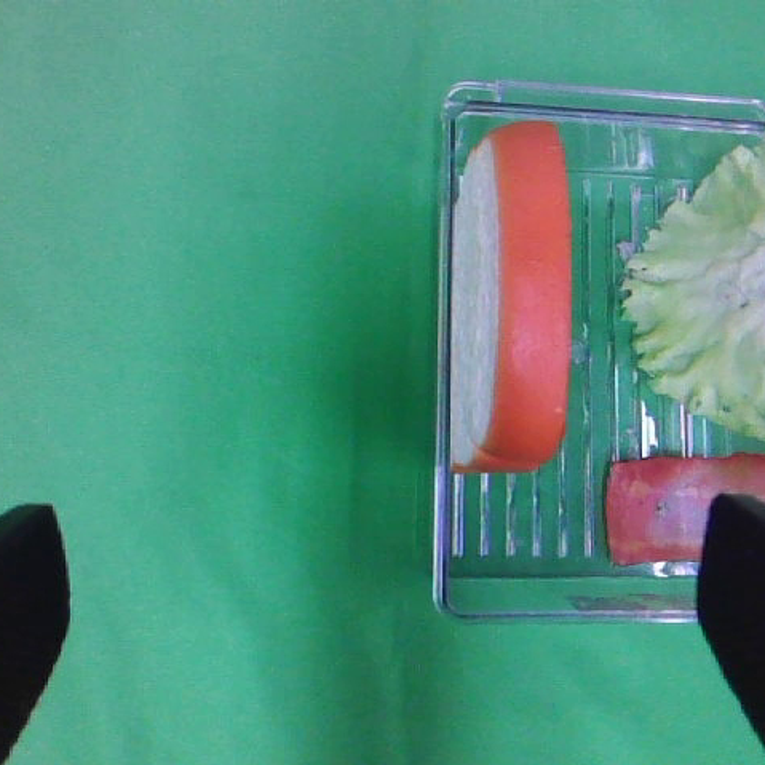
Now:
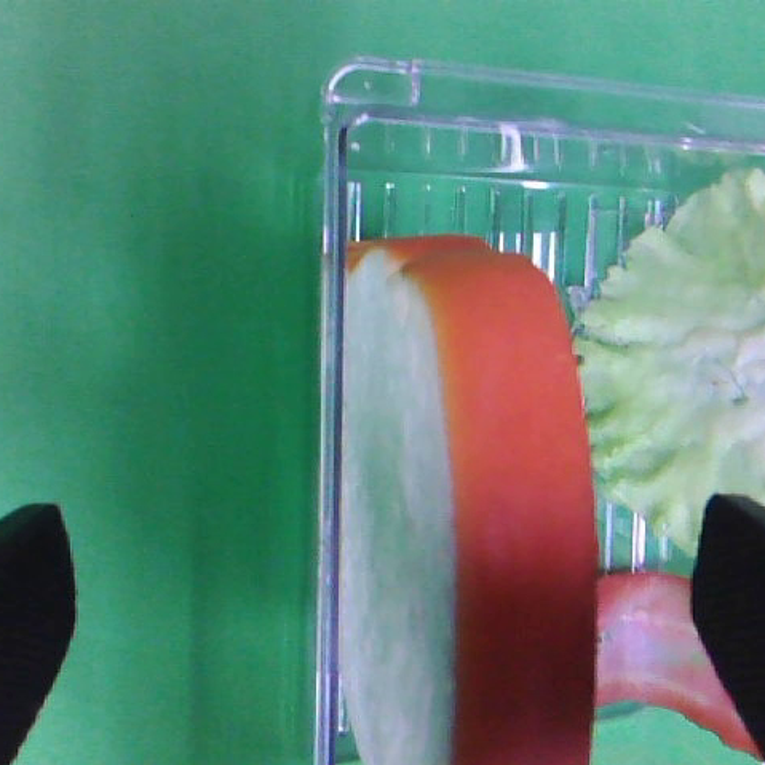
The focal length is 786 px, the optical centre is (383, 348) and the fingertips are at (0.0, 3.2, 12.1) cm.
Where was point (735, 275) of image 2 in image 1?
[735, 221]
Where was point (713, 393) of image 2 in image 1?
[726, 304]
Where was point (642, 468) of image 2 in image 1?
[680, 367]
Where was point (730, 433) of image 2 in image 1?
[739, 328]
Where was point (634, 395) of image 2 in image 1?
[671, 315]
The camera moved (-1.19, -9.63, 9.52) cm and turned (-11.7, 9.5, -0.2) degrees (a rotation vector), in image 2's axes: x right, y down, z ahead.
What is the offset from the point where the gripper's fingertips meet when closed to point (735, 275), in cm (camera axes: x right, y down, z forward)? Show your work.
Match in image 1: (735, 221)
Lens distortion: small
With the camera's turn undone = (735, 221) rotated by (11.7, -9.5, 0.2) degrees = (603, 62)
Parallax in y = 62 - 275 = -213 px
Pixels from centre = 62 - 348 = -286 px
Depth = (focal length * move down - pixels from centre * move ahead) / parallax = (786 * (-9.63) - (-286) * 9.52) / (-213) = (-7569.18 - (-2722.72)) / (-213) = -4846.46 / (-213) = 22.8 cm
Right of the camera = (x - centre x) * depth / focal length = (735 - 383) * 22.8 / 786 = 10.2 cm
Down from the camera = (y - centre y) * depth / focal length = (275 - 348) * 22.8 / 786 = -2.1 cm
From the fingertips = (right, down, depth) - fingertips = (10.2, -2.1, 22.8) - (0.0, 3.2, 12.1) = (10.2, -5.3, 10.7) cm
Between the fingers? no
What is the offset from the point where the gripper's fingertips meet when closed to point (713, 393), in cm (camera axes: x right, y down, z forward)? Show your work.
Match in image 1: (726, 304)
Lens distortion: small
With the camera's turn undone = (726, 304) rotated by (11.7, -9.5, 0.2) degrees = (588, 147)
Parallax in y = 147 - 393 = -246 px
Pixels from centre = 147 - 348 = -201 px
Depth = (focal length * move down - pixels from centre * move ahead) / parallax = (786 * (-9.63) - (-201) * 9.52) / (-246) = (-7569.18 - (-1913.52)) / (-246) = -5655.66 / (-246) = 23.0 cm
Right of the camera = (x - centre x) * depth / focal length = (713 - 383) * 23.0 / 786 = 9.7 cm
Down from the camera = (y - centre y) * depth / focal length = (393 - 348) * 23.0 / 786 = 1.3 cm
From the fingertips = (right, down, depth) - fingertips = (9.7, 1.3, 23.0) - (0.0, 3.2, 12.1) = (9.7, -1.9, 10.9) cm
Between the fingers? no
